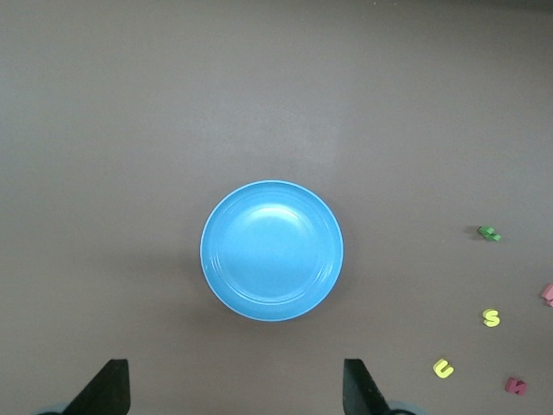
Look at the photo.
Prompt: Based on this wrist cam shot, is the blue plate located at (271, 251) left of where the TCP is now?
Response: Nope

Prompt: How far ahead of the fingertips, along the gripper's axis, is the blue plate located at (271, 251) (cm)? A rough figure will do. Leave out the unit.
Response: 36

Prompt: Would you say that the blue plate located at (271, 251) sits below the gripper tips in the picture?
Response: Nope

